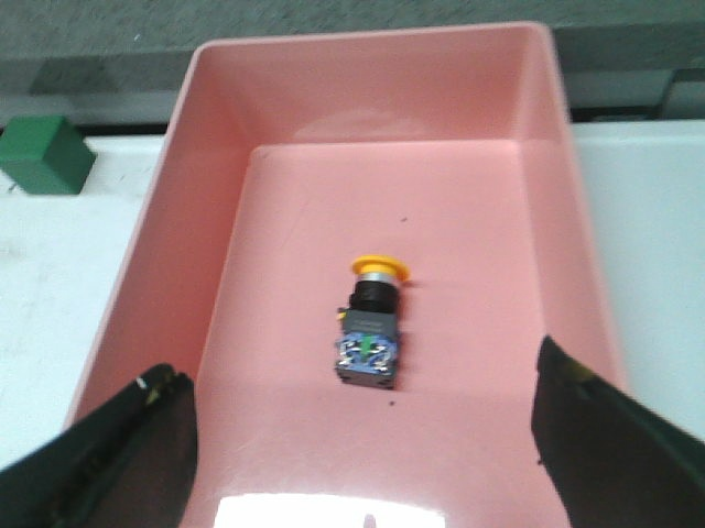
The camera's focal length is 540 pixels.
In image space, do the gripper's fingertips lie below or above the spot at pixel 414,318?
below
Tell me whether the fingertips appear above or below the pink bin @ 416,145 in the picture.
below
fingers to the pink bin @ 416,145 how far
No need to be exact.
34 centimeters
